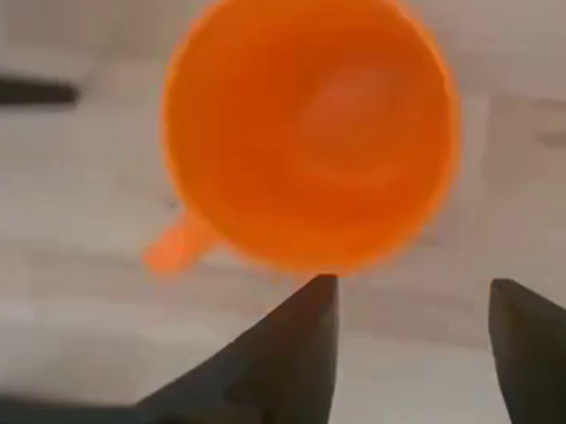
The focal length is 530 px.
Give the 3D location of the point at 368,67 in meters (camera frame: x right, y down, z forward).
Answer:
(0.035, -0.058, 0.209)

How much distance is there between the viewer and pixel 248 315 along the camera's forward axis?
267 millimetres

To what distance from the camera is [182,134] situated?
6.54 inches

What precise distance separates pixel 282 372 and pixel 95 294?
0.793 feet

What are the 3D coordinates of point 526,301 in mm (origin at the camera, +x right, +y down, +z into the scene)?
(41, 15, 83)

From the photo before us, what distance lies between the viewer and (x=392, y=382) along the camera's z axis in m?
0.256

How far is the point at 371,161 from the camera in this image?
217 mm

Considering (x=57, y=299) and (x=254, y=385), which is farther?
(x=57, y=299)

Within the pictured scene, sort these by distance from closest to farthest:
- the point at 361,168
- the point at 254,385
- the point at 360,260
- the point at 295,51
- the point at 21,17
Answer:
the point at 254,385 < the point at 360,260 < the point at 295,51 < the point at 361,168 < the point at 21,17

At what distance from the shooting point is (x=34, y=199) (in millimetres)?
281

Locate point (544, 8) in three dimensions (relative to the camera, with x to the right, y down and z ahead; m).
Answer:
(0.105, -0.083, 0.197)

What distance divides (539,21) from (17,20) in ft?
0.757

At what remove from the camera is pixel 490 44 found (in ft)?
0.676

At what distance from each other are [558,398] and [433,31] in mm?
178

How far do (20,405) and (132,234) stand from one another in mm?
128

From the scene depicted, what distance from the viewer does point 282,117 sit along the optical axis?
211 mm

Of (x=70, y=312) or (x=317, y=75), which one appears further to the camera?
(x=70, y=312)

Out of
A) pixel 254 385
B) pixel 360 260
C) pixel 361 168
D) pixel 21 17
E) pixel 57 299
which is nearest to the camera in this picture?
pixel 254 385

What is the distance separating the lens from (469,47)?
0.209m

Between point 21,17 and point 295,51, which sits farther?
point 21,17

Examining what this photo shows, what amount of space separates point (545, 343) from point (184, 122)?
0.412 feet

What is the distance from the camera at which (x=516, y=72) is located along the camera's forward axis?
0.206 m

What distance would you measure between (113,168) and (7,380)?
5.66 inches
